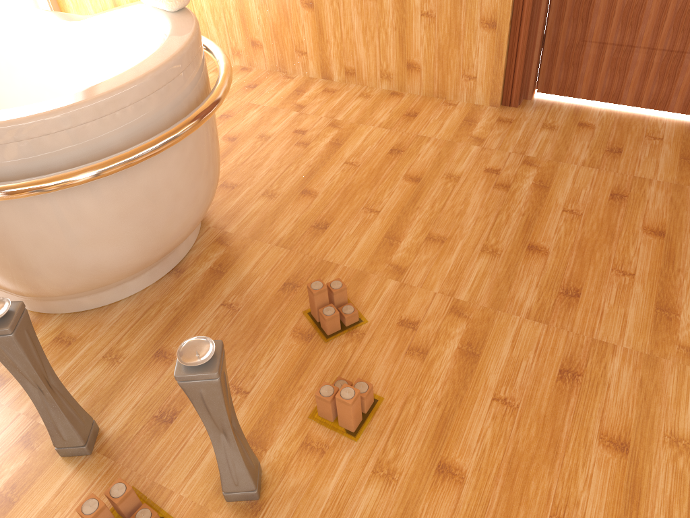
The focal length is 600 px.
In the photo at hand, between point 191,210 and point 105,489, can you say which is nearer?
point 105,489

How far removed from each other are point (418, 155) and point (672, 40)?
105 centimetres

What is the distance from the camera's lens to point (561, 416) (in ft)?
4.74

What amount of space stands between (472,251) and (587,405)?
2.01 feet

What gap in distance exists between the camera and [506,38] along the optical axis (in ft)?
7.85

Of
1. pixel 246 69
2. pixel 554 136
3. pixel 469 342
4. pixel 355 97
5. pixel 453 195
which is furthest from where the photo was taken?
pixel 246 69

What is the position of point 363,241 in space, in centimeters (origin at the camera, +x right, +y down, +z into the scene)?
(6, -6, 198)

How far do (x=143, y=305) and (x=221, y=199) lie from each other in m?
0.56

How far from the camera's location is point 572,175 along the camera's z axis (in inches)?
85.9

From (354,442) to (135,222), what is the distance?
2.62 feet

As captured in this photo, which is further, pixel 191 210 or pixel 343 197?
pixel 343 197

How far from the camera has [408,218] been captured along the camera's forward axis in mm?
2060

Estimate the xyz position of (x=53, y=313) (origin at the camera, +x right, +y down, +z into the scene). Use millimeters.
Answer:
(-888, 167, 1821)

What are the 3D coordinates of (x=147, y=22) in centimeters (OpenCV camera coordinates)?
(-60, -72, 182)

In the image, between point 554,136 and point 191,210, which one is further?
point 554,136

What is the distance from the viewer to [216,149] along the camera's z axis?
6.01ft

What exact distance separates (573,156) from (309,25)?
1.33 metres

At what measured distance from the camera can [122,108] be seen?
4.57 feet

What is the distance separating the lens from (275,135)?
8.34 ft

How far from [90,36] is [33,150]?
32.8 inches

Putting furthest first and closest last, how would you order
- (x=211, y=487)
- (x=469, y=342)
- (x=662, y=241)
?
(x=662, y=241)
(x=469, y=342)
(x=211, y=487)

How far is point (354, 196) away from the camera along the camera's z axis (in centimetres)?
217

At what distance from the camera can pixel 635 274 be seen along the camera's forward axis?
1788mm
